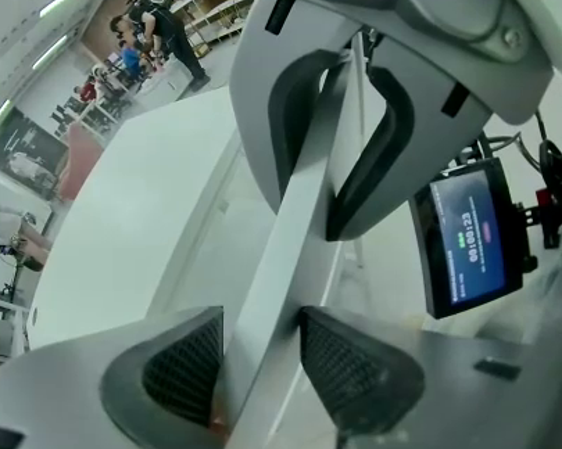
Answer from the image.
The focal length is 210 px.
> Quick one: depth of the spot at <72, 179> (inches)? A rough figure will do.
about 58 in
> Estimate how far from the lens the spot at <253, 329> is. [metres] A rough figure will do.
about 0.10 m
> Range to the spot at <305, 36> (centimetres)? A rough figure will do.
about 6 cm
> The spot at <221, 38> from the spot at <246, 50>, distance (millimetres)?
about 4675 mm
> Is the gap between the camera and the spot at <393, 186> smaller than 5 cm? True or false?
false
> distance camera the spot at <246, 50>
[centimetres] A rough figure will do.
about 6 cm
